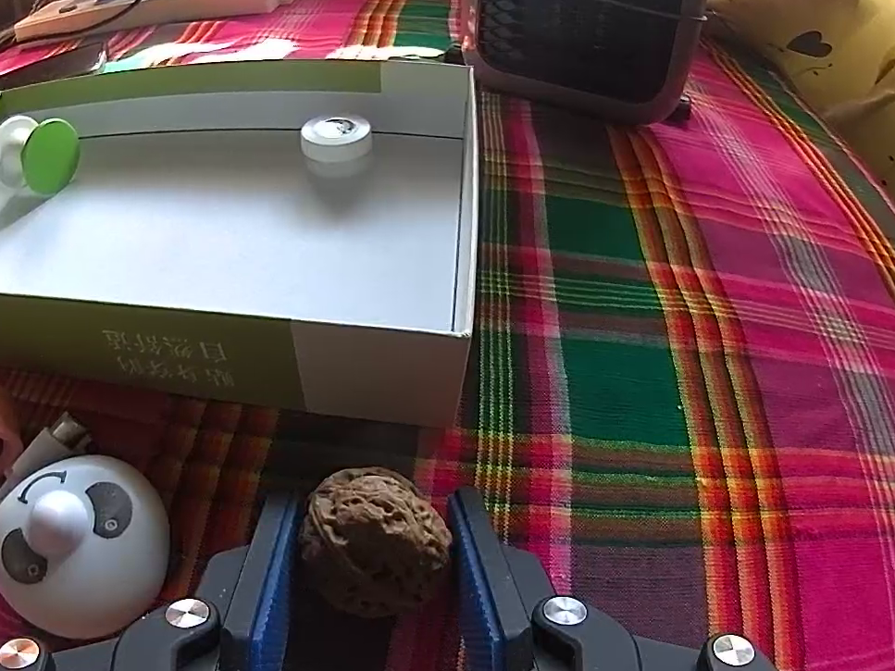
Pulling the white round toy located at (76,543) toward the side edge of the photo it's closest to: right or left? Format: JSON
Answer:
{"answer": "left"}
Panning which way, right or left, would bring the white round toy through the centre of the view before it exits? Format: JSON
Answer:
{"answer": "left"}
